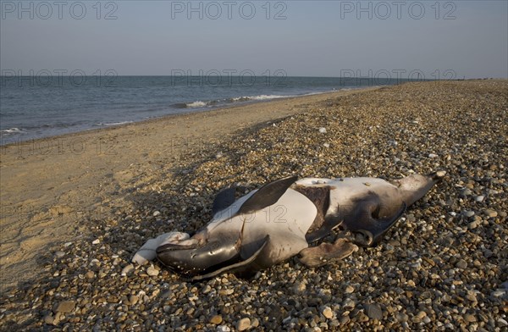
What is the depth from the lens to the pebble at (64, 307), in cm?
362.9
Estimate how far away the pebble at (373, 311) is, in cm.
318.6
